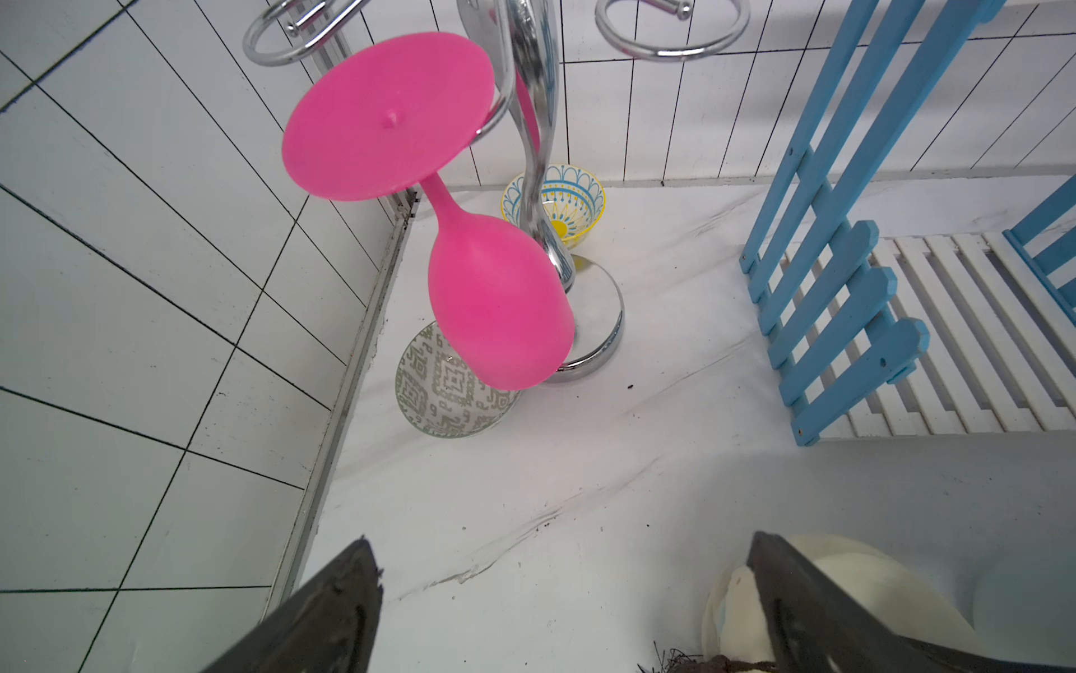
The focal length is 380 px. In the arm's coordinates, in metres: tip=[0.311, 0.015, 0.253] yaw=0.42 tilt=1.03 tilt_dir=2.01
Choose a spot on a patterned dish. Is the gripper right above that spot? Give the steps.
Patterned dish: at (450, 405)
Where the gripper would land: (568, 577)
Offset right in the image ~ -0.109 m
Offset up in the image ~ 0.131 m
Image right, in the arm's axes = (cos(yaw), sin(yaw)) = (cos(0.42), sin(0.42)) = (0.913, 0.408)
Image up, in the arm's axes = (-sin(yaw), cos(yaw)) = (-0.408, 0.913)
Move = offset right * image right + offset up * image up = -0.109 * (0.913, 0.408) + 0.131 * (-0.408, 0.913) = (-0.153, 0.075) m
Goal = tip + move = (0.311, 0.015) + (-0.153, 0.075) = (0.158, 0.090) m
Length of the move = sqrt((-0.153)**2 + 0.075**2) = 0.170 m
Lined up (within 0.02 m)? 0.170 >= 0.02, so no
